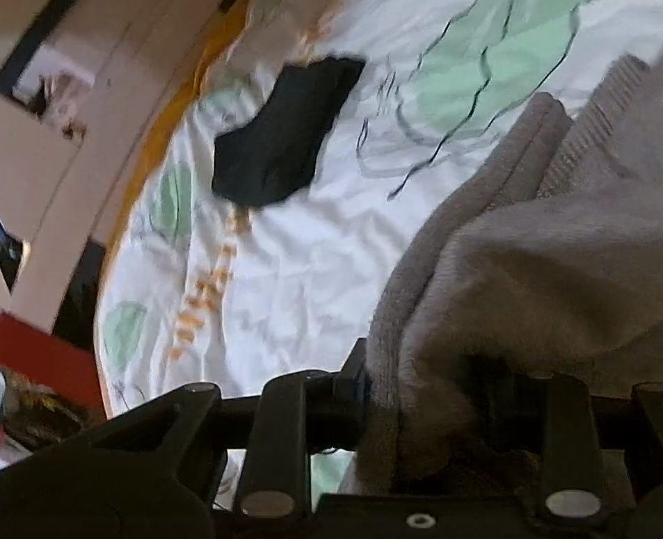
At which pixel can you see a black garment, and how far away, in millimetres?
[279, 132], 654 mm
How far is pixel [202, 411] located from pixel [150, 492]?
26 mm
